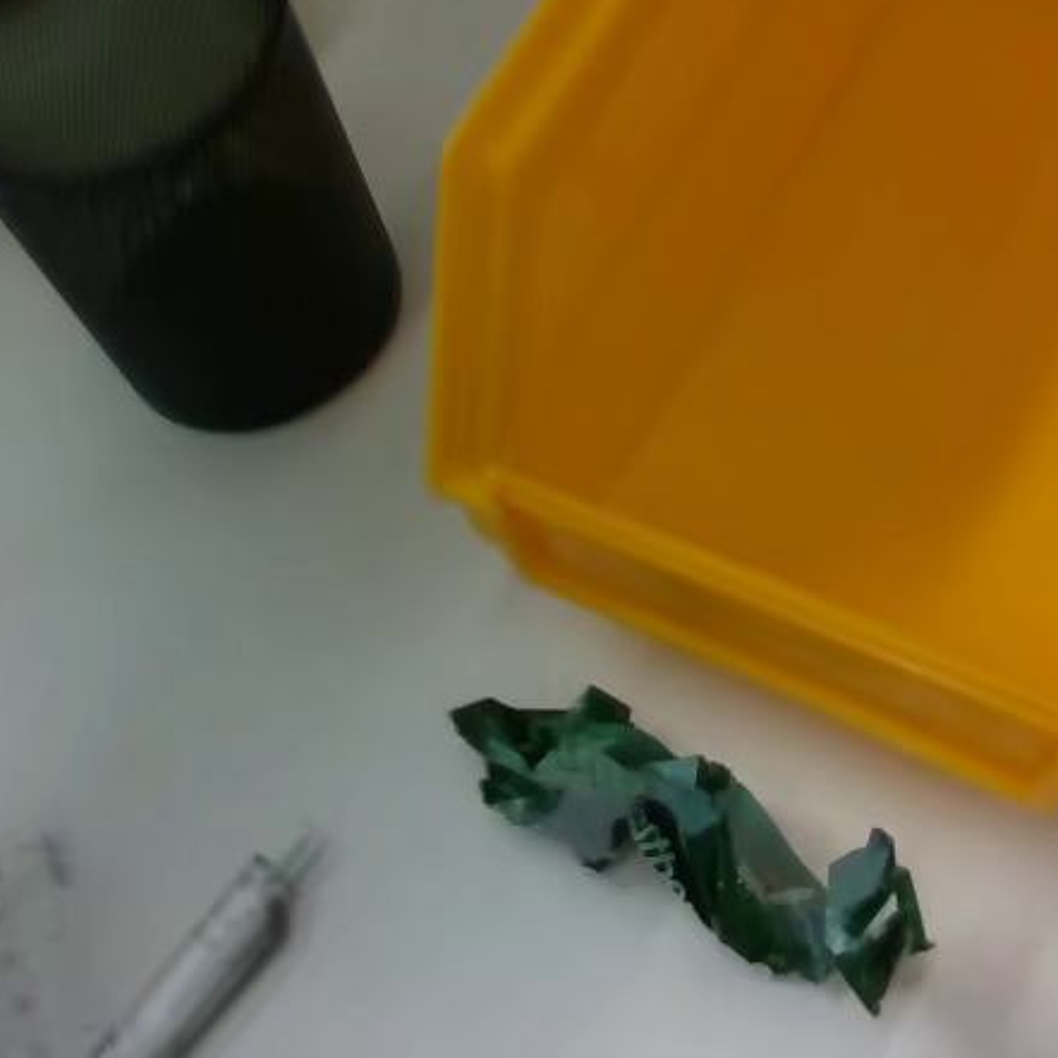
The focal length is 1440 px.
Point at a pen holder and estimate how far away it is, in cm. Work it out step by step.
Position in the image: (156, 221)
Opposite edges: (43, 274), (313, 53)
Size in the image = sqrt((313 - 43)**2 + (274 - 53)**2) = 349 px
True size ~ 7.9 cm
Depth = focal length * true size / size in the image = 1440 * 7.9 / 349 = 32.6 cm
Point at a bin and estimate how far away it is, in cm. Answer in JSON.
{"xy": [805, 338], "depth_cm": 35.3}
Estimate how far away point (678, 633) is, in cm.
29.1
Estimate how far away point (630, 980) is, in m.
0.29
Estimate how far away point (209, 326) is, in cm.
33.8
